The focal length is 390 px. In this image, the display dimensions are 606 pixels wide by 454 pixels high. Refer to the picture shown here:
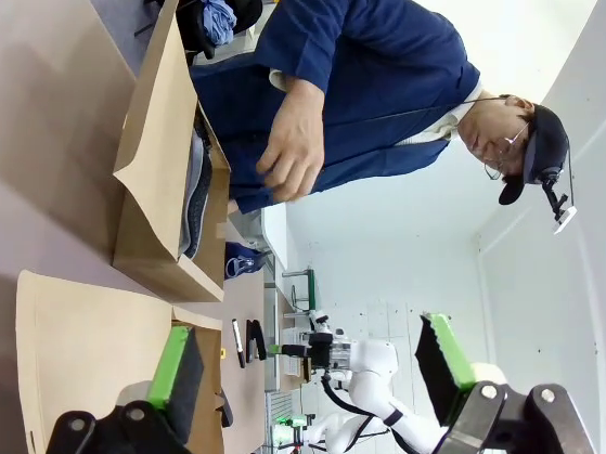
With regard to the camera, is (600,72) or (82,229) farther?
(600,72)

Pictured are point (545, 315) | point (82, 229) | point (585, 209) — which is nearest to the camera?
point (82, 229)

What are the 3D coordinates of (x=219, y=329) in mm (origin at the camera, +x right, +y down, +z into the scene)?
(-124, 153, 562)

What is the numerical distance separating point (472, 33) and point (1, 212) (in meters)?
3.14

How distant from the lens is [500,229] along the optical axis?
12.104 ft

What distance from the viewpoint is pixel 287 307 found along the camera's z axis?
243.6 centimetres

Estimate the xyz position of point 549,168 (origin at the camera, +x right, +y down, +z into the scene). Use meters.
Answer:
(0.464, -0.110, 0.636)

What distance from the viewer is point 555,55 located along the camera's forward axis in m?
2.49

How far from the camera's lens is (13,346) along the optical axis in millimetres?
248

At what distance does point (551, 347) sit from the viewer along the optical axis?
103.63 inches

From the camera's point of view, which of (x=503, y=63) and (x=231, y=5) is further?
(x=503, y=63)

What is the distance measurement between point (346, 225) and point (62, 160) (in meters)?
3.72

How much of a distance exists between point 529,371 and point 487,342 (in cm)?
76.9

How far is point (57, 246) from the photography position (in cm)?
32.6

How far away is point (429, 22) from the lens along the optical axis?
1.963 feet

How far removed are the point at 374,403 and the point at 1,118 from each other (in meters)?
0.94

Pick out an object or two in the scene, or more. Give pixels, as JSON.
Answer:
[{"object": "case", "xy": [196, 180]}]

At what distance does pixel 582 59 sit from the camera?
215.8 centimetres
